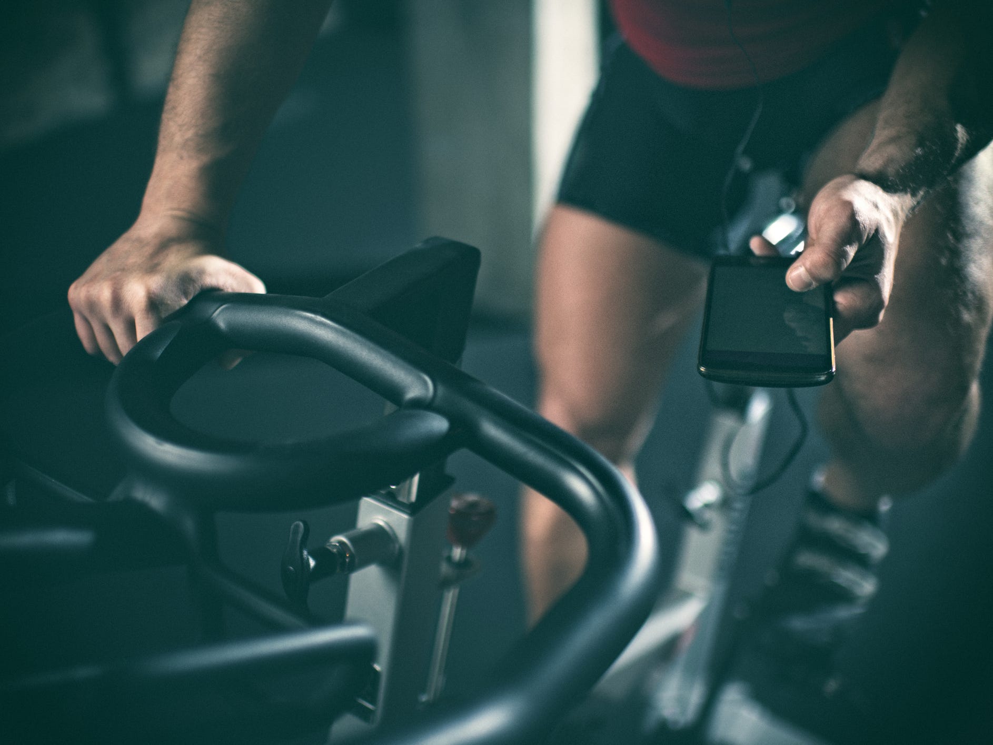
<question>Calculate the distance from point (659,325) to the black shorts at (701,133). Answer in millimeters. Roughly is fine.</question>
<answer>198</answer>
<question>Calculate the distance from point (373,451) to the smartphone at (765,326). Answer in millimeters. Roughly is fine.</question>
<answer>253</answer>
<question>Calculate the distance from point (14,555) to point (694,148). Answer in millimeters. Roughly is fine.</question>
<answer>650</answer>
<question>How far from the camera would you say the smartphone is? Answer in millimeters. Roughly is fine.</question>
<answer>611</answer>
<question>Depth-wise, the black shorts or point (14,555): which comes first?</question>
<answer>point (14,555)</answer>
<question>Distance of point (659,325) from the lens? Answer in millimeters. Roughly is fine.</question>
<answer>1020</answer>
